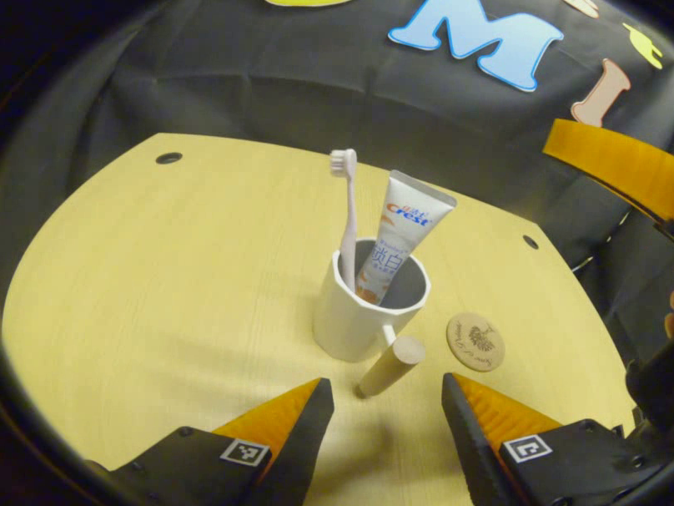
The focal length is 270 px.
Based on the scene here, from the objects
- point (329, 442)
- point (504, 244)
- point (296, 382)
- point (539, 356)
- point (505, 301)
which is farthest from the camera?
point (504, 244)

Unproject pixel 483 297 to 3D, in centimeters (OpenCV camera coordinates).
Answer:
(22.1, 7.6, 35.6)

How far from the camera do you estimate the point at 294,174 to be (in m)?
0.50

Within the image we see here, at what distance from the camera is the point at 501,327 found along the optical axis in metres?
0.32

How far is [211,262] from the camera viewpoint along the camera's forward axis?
0.969ft

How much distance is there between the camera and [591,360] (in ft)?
0.97

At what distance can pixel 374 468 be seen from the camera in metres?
0.16

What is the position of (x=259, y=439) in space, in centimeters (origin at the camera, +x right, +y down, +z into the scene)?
(-3.6, 8.1, 7.8)

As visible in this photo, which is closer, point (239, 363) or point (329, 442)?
point (329, 442)

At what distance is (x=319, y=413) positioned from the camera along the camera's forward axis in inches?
4.60

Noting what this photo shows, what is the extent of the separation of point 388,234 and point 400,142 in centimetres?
49.4

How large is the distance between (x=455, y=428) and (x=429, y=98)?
645 millimetres

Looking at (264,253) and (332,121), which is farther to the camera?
(332,121)

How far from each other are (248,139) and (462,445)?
72.8cm

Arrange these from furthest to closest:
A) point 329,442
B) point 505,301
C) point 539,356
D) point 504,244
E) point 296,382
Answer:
point 504,244 > point 505,301 > point 539,356 > point 296,382 > point 329,442

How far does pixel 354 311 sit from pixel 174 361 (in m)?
0.18

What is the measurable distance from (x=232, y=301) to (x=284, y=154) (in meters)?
0.43

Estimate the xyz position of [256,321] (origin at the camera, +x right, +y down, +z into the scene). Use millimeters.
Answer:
(-84, 76, 255)

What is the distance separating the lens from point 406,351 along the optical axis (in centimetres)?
14.9

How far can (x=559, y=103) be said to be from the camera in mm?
395

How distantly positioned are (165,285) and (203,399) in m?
0.15

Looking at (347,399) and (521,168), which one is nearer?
(347,399)

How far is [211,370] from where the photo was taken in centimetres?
20.2
